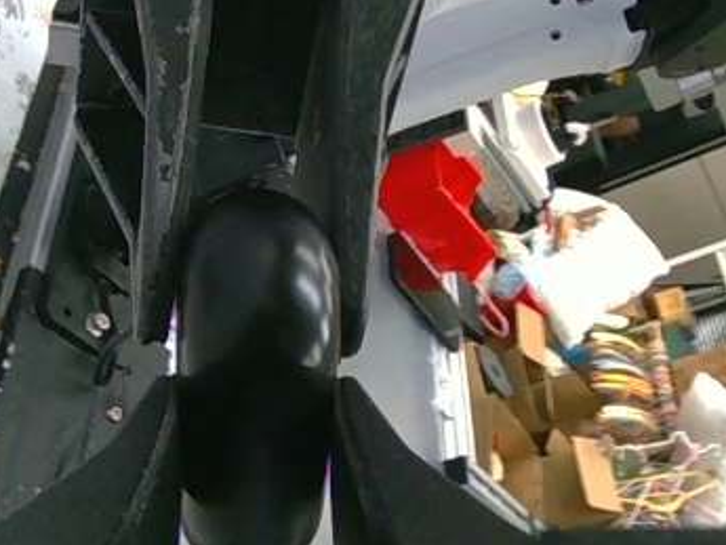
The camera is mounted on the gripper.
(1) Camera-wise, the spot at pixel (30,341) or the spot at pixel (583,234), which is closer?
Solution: The nearer one is the spot at pixel (30,341).
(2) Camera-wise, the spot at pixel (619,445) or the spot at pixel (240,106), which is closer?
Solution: The nearer one is the spot at pixel (240,106).
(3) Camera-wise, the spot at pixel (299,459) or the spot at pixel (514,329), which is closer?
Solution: The nearer one is the spot at pixel (299,459).
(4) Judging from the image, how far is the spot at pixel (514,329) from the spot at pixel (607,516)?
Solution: It's about 0.81m.
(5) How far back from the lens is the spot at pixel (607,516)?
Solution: The camera is 2.93m from the spot at pixel (607,516).
